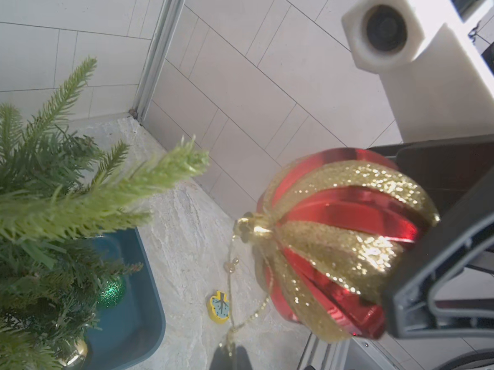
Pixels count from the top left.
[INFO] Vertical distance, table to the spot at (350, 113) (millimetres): 347
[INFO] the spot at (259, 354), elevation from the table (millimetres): 0
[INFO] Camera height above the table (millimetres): 469
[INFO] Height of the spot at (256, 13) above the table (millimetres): 372
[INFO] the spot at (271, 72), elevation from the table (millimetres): 305
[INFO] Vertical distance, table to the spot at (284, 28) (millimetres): 384
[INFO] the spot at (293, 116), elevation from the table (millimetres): 267
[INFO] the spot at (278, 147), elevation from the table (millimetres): 190
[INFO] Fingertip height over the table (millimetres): 380
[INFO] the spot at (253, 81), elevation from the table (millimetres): 263
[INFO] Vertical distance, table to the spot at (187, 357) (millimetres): 0
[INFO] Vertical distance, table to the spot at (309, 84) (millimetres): 336
